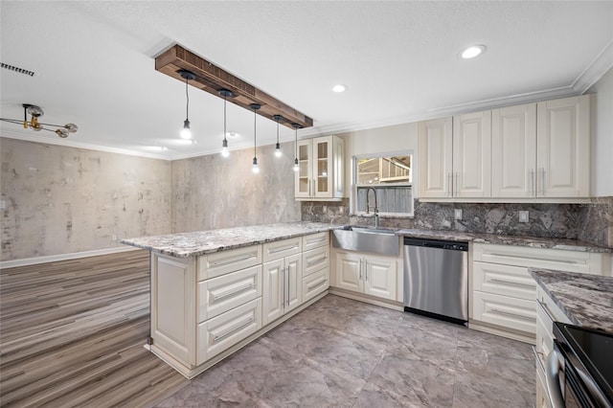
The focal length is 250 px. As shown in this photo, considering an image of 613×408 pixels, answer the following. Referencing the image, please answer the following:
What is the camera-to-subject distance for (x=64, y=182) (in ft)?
16.9

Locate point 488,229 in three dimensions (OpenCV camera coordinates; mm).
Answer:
(2149, 300, 2965)

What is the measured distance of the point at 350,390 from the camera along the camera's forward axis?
1.76 metres

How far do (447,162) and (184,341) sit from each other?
3.15 metres

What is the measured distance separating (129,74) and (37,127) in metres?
2.14

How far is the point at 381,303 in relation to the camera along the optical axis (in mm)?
3150

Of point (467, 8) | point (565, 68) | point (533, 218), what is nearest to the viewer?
point (467, 8)

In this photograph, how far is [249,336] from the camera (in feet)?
7.58

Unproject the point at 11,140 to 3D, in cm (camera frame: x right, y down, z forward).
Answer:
(-538, -116, 458)

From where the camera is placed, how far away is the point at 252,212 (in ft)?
17.1

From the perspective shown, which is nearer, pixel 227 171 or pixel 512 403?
pixel 512 403

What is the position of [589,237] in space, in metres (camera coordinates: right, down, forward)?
(2.71, 0.32, 2.40)

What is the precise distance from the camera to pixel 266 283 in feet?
7.97

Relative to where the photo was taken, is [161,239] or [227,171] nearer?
[161,239]

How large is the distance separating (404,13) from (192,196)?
615 centimetres

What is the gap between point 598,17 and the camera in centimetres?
157

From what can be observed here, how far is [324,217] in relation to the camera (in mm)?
4203

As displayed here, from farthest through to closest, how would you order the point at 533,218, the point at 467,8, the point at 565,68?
the point at 533,218 > the point at 565,68 > the point at 467,8

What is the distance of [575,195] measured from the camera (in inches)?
91.7

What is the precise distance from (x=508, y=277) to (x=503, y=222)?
75 cm

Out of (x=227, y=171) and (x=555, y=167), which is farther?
(x=227, y=171)

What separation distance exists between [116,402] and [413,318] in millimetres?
2717

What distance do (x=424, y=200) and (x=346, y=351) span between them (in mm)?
1960
